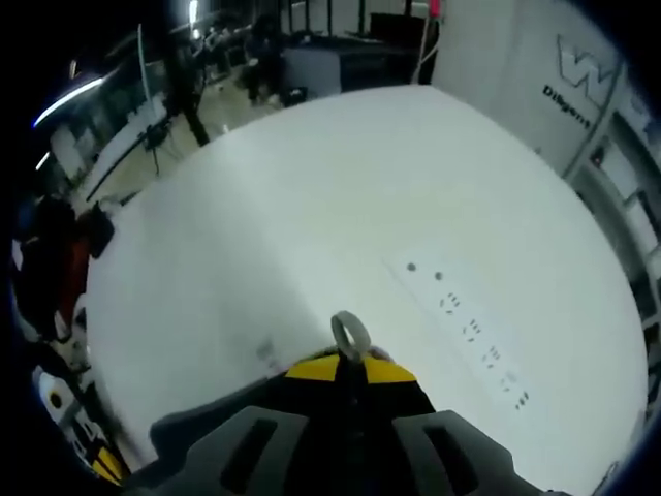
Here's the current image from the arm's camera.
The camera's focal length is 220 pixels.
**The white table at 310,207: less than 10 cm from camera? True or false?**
False.

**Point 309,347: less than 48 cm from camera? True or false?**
True.

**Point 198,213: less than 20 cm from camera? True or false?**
False.

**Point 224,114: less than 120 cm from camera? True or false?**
False.

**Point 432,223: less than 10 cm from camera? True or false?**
False.

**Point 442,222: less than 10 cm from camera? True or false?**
False.

